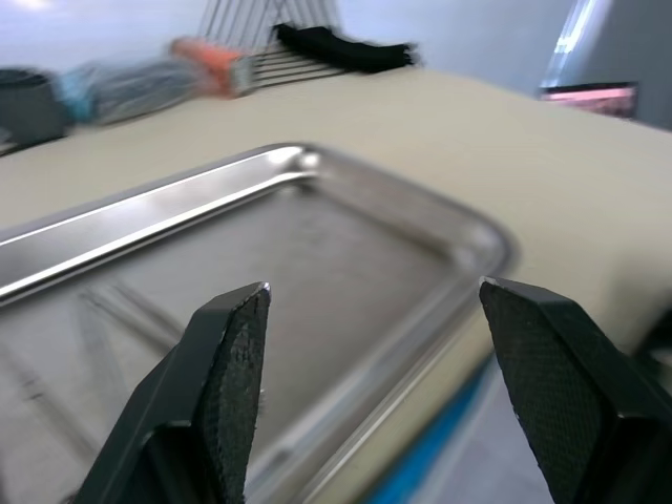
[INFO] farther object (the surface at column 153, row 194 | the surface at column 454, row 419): the surface at column 153, row 194
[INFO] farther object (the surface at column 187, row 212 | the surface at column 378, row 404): the surface at column 187, row 212
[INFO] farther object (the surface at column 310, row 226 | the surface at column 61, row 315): the surface at column 310, row 226
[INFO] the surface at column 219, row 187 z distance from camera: 0.293 metres
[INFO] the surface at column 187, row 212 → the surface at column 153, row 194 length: 0.026 metres
